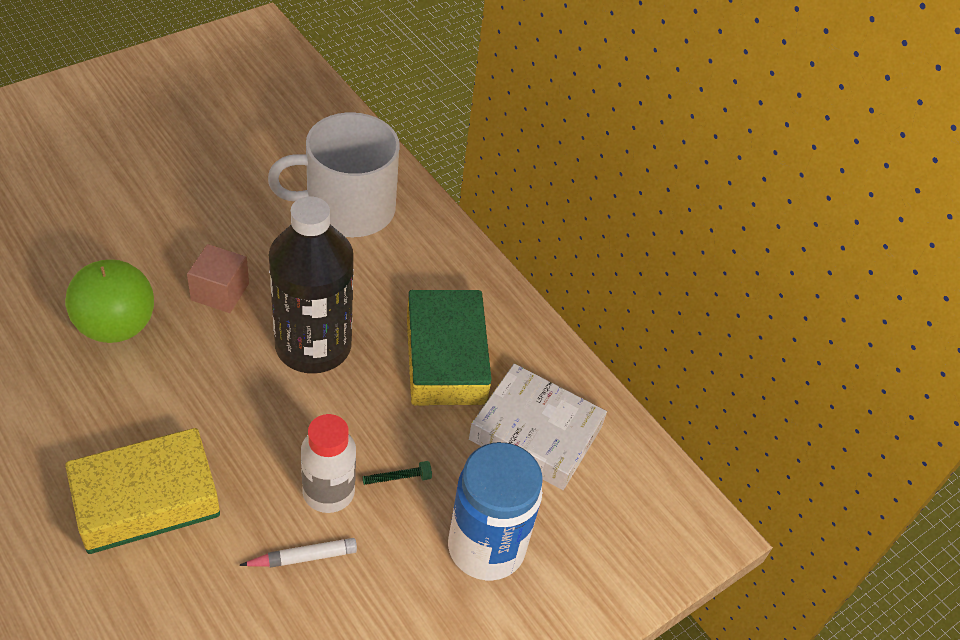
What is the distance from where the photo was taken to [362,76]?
2487 millimetres

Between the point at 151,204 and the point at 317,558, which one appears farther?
the point at 151,204

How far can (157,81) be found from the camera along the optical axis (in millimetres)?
1179

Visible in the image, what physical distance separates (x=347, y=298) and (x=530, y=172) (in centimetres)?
74.0

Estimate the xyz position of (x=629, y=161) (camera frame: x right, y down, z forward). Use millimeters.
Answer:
(189, -200, 1399)

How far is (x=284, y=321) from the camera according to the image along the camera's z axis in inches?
36.12

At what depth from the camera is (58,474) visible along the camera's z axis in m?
0.877

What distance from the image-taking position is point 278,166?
1.026m

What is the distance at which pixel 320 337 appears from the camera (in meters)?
0.925

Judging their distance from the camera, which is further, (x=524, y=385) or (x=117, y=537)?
(x=524, y=385)

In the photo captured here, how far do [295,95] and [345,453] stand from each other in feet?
1.645

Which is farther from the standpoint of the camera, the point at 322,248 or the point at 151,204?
the point at 151,204

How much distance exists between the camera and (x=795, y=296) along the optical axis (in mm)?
1248

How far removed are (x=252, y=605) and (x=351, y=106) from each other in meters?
0.571

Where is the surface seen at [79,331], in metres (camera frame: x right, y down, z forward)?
(-0.340, 0.010, 0.939)

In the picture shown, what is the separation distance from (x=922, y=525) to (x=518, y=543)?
4.325 ft

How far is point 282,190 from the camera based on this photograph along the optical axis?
105.3cm

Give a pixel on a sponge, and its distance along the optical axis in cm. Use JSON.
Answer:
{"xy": [142, 490], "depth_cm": 83.8}

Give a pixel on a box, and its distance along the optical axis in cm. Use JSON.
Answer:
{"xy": [539, 423], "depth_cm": 92.3}
